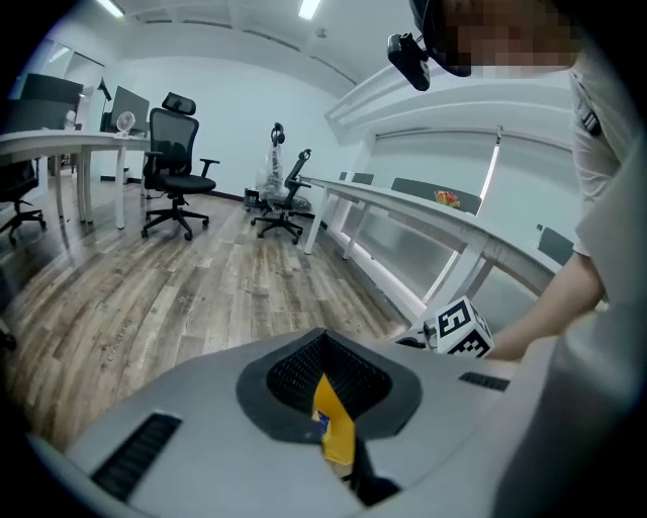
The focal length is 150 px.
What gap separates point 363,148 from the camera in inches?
80.12

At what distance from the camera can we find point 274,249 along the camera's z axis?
1.393m

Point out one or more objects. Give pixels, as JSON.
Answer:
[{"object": "white desk", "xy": [61, 145]}, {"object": "black chair", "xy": [173, 163]}]

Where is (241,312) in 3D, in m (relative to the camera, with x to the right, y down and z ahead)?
(-0.406, 0.279, 0.684)

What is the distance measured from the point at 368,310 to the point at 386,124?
227.8 cm

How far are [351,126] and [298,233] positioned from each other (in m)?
2.296

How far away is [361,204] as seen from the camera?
2.205 metres

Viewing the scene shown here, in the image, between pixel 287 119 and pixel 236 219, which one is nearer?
pixel 236 219

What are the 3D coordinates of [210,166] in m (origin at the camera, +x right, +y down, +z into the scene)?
(-1.917, -1.537, 2.053)

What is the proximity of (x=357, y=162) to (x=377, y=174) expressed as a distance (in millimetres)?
418

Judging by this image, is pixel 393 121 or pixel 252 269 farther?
pixel 393 121

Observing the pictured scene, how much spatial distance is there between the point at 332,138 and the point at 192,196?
2.662 meters

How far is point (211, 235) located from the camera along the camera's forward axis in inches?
47.04

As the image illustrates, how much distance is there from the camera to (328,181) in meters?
1.213

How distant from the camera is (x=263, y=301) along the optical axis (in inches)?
31.52

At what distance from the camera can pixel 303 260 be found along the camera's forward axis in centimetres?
140.9

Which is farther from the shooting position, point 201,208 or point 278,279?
point 201,208

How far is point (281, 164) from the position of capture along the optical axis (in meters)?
1.354
